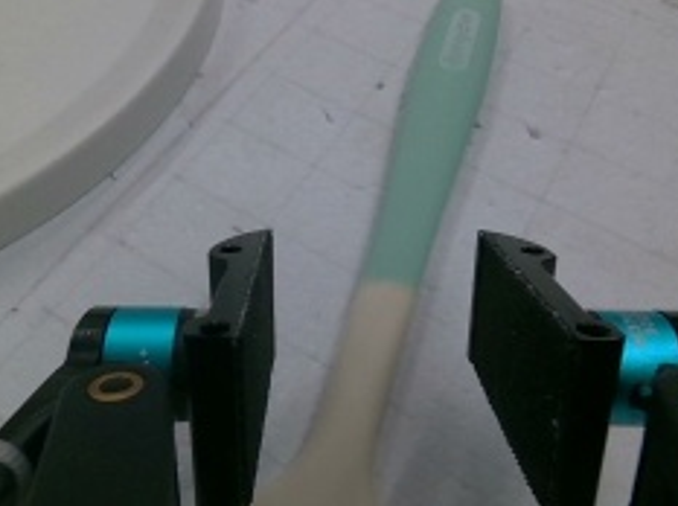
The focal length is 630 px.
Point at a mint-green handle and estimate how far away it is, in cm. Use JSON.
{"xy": [449, 74], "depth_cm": 15.7}
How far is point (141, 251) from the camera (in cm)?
13.0
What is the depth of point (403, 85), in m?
0.160
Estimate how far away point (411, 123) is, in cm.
14.9
